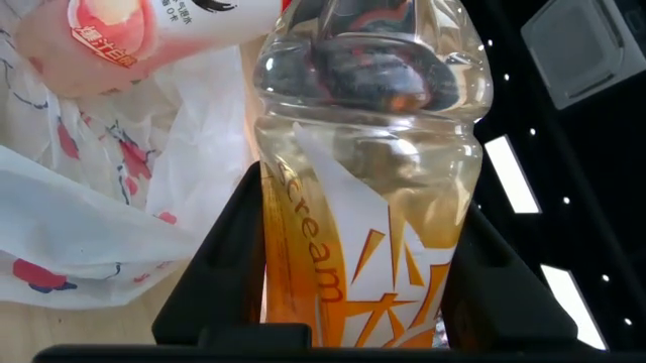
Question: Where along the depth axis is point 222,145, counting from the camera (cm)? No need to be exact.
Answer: It's roughly 35 centimetres from the lens.

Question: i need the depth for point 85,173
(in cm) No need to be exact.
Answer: The camera is 22 centimetres from point 85,173.

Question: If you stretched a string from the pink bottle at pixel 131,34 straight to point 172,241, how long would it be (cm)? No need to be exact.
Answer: I'd say 13 centimetres.

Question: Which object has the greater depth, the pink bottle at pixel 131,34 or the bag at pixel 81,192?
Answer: I'd go with the pink bottle.

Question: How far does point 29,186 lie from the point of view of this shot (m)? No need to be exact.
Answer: Its depth is about 0.13 metres.

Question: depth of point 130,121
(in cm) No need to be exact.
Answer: Roughly 30 centimetres.

